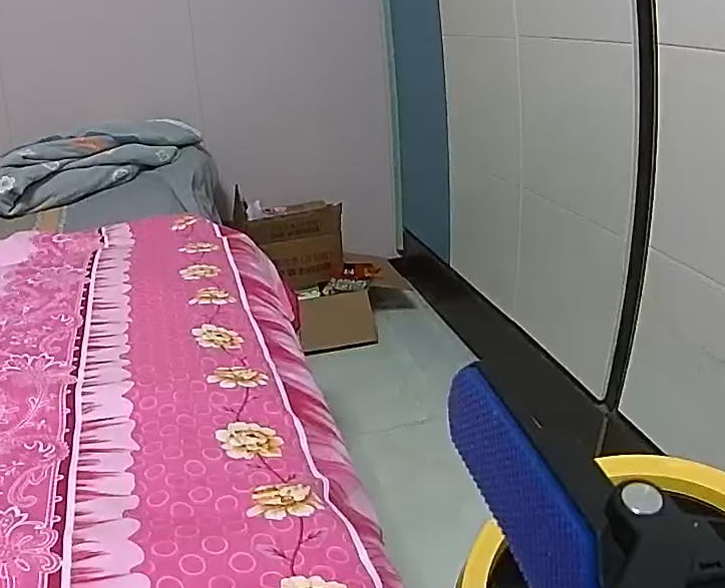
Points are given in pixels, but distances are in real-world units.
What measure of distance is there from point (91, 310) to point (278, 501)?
37.3 cm

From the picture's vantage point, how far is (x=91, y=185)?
127.6 centimetres

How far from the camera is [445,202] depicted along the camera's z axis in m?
1.674

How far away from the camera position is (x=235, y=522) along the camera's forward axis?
37.3cm

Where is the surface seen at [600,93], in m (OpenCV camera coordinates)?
(0.421, -0.315, 0.960)

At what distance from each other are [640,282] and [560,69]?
40.6 centimetres

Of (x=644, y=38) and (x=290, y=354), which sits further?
(x=644, y=38)

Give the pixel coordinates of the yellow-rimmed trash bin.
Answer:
(704, 479)

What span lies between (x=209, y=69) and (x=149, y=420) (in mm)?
1460

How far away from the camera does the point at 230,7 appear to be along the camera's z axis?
1630 millimetres

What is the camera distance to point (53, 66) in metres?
1.541

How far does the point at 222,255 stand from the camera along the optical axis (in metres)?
0.815

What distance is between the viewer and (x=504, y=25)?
1181 mm

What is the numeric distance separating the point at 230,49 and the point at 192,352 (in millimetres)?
1370

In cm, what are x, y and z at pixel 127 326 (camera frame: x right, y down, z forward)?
(-24.6, 3.8, 62.3)

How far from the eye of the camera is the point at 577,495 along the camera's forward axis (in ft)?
0.280

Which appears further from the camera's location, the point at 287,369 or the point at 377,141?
the point at 377,141
